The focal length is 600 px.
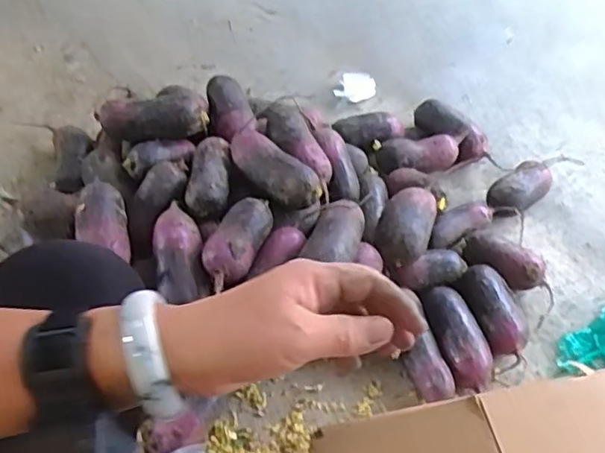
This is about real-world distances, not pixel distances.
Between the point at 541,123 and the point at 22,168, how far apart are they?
0.90m

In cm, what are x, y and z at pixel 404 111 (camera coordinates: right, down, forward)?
(18.4, -20.7, 107.6)

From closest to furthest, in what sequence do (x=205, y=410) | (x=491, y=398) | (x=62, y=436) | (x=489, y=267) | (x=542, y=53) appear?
(x=62, y=436) < (x=491, y=398) < (x=205, y=410) < (x=489, y=267) < (x=542, y=53)

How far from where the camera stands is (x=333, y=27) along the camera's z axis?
4.184 feet

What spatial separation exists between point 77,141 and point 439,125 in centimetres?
60.5

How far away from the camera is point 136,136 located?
877mm

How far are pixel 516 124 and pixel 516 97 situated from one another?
0.209 feet

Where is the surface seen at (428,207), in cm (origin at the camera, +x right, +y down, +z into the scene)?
(17.8, -2.7, 84.5)

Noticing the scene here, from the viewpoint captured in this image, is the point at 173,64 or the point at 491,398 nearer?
the point at 491,398

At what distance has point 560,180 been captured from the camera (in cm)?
101.1

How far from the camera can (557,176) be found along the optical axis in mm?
1016

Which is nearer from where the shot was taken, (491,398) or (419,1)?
(491,398)

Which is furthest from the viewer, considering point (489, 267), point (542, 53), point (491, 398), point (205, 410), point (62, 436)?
point (542, 53)

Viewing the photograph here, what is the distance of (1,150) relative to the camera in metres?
1.04

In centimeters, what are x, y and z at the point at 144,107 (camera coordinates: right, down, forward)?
(-22.4, -16.8, 84.7)

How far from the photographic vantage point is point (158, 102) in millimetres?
844

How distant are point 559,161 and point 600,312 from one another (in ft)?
0.95

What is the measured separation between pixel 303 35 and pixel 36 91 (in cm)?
54.6

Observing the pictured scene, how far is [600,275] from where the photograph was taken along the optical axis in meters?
0.92

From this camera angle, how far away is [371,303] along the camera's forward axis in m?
0.34

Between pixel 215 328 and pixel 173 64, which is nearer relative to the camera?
pixel 215 328

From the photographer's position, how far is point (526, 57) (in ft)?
3.79

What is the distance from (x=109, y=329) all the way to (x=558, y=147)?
0.95 metres
